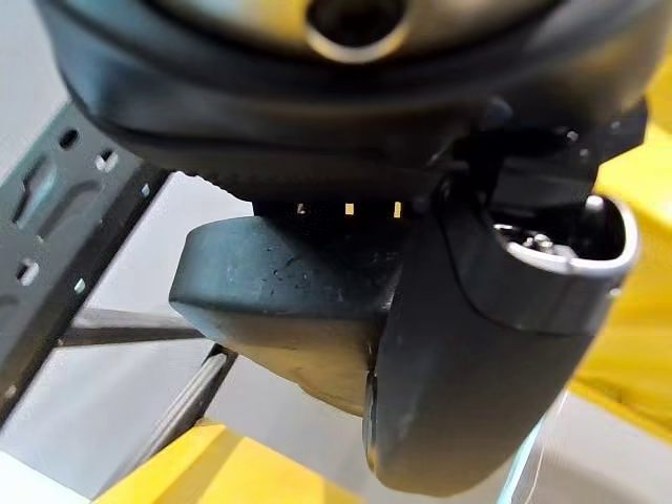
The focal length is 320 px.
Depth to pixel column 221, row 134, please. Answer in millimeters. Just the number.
57

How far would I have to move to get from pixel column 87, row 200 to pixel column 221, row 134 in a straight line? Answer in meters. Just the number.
0.161

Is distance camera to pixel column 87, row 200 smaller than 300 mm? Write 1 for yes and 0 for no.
1

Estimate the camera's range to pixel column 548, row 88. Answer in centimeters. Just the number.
4.8

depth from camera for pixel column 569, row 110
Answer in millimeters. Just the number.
51

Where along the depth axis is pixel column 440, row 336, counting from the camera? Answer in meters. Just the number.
0.068

